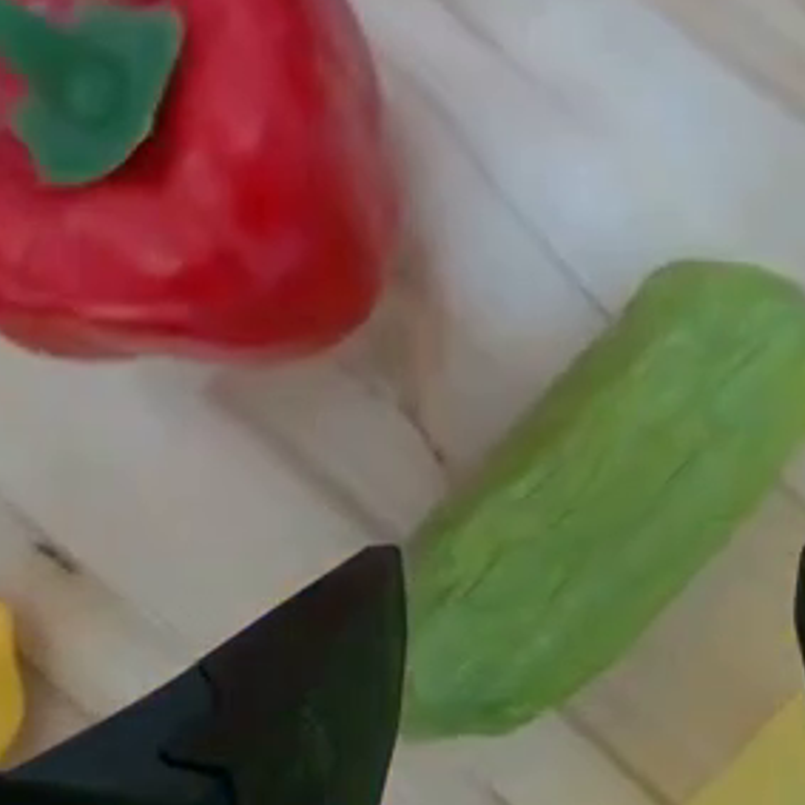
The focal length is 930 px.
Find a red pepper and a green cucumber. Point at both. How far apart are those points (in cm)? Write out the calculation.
Red pepper: at (155, 214), depth ≈ 13.2 cm
Green cucumber: at (558, 550), depth ≈ 16.5 cm
Gap across the image ≈ 7.9 cm
Depth gap = 16.5 - 13.2 = 3.3 cm
Distance = sqrt(gap across the image^2 + depth gap^2) = sqrt(7.9^2 + 3.3^2) = 8.6 cm
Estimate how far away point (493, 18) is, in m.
0.204
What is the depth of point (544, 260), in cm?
20.6
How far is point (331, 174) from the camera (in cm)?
13.8
